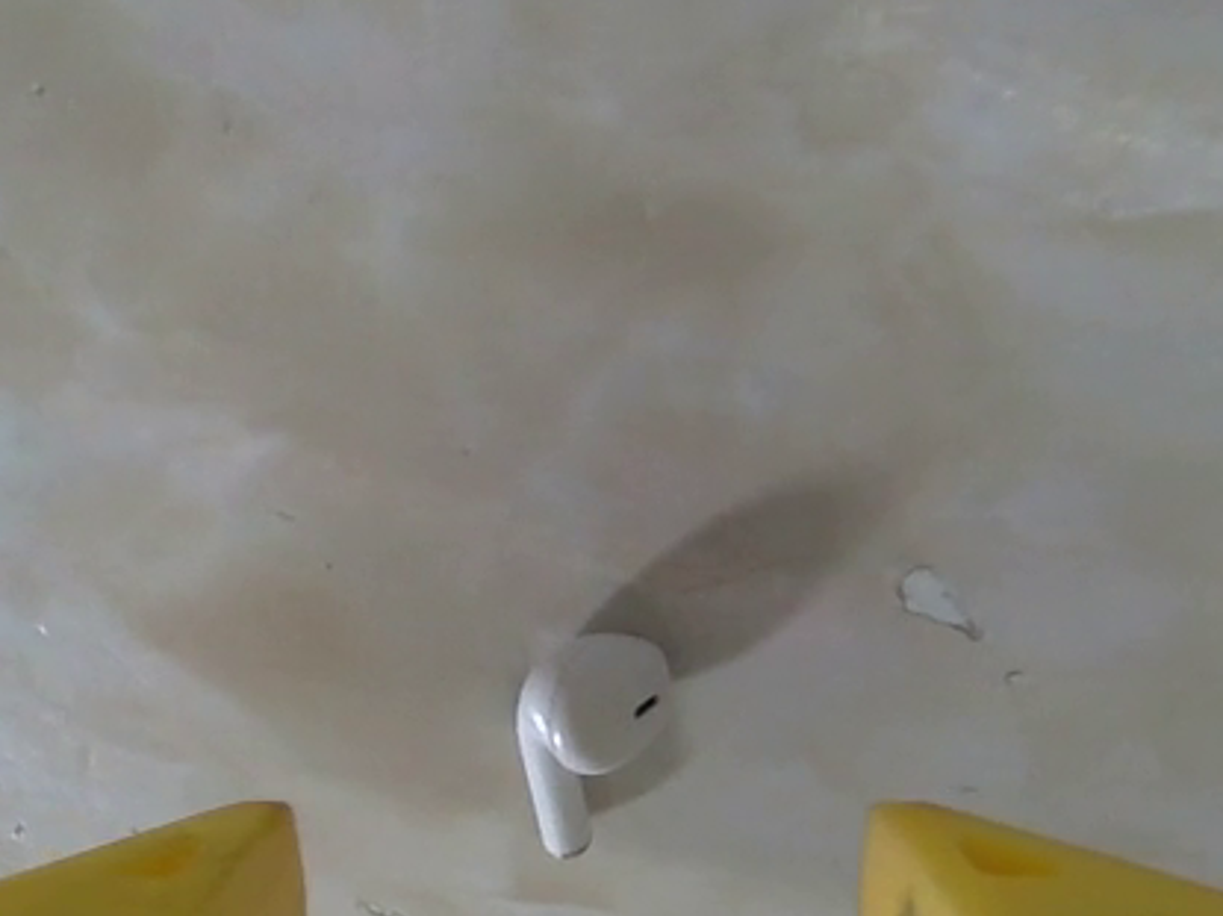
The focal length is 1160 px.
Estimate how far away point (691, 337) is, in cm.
12.0
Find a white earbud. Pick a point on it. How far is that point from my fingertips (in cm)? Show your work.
Where the fingertips would meet: pixel (583, 859), depth ≈ 9.3 cm
White earbud: pixel (590, 711), depth ≈ 13.8 cm
Ahead = object depth − fingertip depth = 13.8 − 9.3 = 4.5 cm
Right of the fingertips ≈ 0.1 cm
Down from the fingertips ≈ -0.1 cm
Total distance = √(ahead² + right² + down²) = √(4.5² + 0.1² + (-0.1)²) = 4.5 cm
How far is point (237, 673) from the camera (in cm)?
14.2
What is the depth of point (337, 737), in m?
0.14
